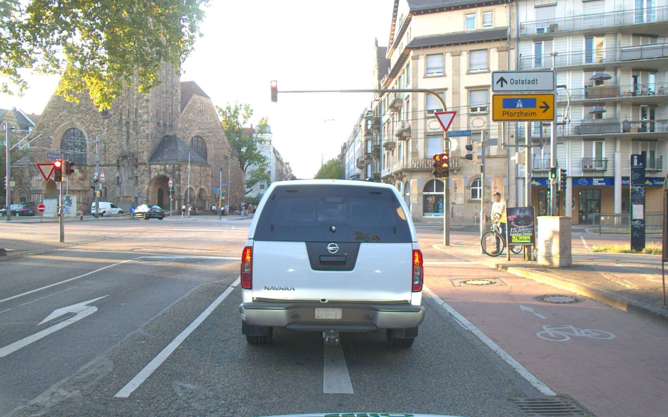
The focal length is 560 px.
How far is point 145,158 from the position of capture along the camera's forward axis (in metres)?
76.9

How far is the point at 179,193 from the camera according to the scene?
74.8 m

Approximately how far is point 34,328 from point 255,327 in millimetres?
3439

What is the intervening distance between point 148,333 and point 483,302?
5.01 m

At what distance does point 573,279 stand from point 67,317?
8.01 m

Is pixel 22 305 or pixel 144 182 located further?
pixel 144 182

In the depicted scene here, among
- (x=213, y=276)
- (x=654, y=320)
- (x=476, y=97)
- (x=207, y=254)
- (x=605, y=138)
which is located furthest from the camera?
(x=476, y=97)

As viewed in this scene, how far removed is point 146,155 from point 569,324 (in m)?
76.0

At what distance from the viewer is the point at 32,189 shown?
262ft

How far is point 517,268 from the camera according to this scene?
11.8 metres

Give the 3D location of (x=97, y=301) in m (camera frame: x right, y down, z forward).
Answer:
(-3.75, 1.43, 8.72)

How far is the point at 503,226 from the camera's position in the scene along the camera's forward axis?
16111 millimetres

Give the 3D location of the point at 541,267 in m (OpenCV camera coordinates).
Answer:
(4.05, 1.19, 11.24)

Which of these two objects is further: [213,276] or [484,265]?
[484,265]

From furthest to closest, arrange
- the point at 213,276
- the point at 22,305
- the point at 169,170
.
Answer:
the point at 169,170 > the point at 213,276 > the point at 22,305

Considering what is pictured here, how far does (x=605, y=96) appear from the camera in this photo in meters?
45.7

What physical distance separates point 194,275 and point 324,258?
6.97 meters

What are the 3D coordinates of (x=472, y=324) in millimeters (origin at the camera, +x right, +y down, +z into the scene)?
(1719, 1477, 7270)

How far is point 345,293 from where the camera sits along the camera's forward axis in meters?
5.23

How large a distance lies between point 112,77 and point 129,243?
799 centimetres

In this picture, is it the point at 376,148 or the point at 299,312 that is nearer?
the point at 299,312

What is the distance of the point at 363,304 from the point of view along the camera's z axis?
520 cm

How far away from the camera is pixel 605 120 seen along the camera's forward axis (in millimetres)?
45715
